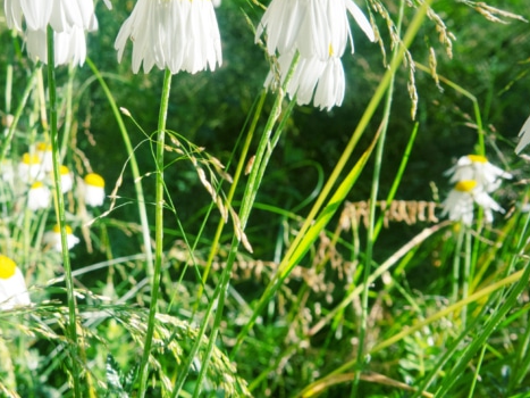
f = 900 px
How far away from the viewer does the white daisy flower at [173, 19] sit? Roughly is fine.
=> Close to 0.19 m.
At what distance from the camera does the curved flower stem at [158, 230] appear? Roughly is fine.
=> Its depth is about 0.18 m.
